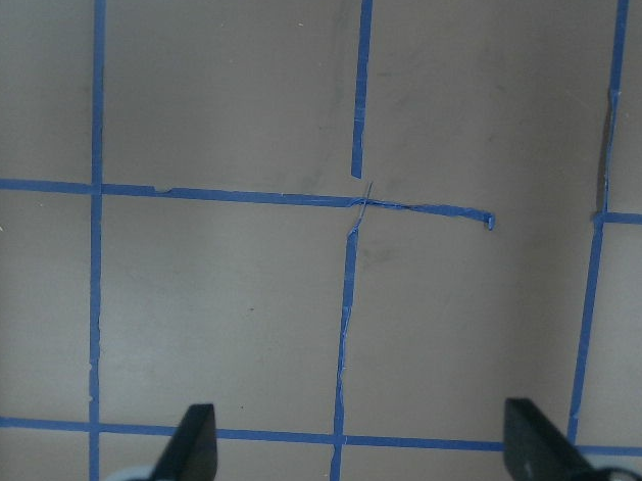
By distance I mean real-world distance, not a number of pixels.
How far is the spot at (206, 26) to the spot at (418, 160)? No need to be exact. Approx. 23 cm.
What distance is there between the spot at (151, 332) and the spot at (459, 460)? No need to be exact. Approx. 34 cm.
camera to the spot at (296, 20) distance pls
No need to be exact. Approx. 43 cm.
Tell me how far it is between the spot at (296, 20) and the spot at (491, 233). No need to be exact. Approx. 27 cm.
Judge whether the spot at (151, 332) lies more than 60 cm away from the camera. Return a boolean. False
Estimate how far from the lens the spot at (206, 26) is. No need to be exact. Approx. 43 cm.
